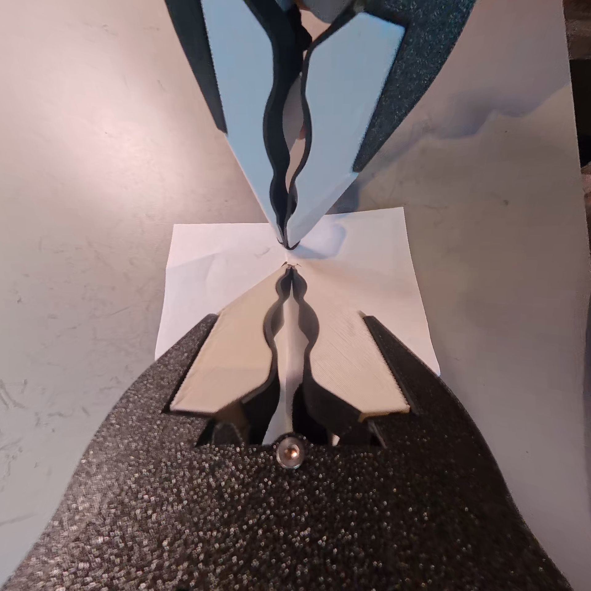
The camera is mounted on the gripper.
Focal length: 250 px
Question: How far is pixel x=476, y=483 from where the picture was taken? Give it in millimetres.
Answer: 51 mm.

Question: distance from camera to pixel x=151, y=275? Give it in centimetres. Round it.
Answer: I'd estimate 16 cm.

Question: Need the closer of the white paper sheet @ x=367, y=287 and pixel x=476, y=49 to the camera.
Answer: It looks like the white paper sheet @ x=367, y=287 is nearer.

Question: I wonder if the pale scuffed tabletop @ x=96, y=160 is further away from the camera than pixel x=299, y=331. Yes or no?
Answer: Yes

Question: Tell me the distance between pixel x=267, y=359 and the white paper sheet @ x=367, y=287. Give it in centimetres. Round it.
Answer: I get 9 cm.

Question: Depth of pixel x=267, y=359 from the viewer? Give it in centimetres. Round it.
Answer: Close to 8 cm.

